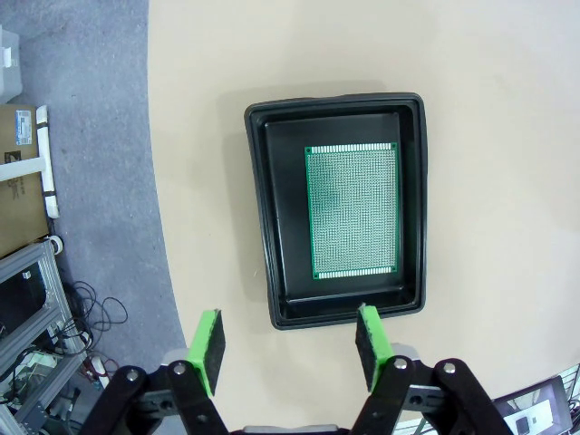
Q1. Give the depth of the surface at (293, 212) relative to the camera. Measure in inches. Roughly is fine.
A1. 11 inches.

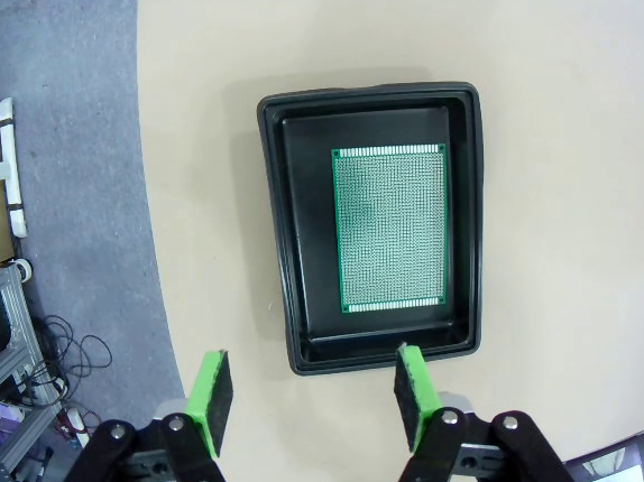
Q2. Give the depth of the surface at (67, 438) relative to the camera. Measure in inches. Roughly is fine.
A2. 55 inches.

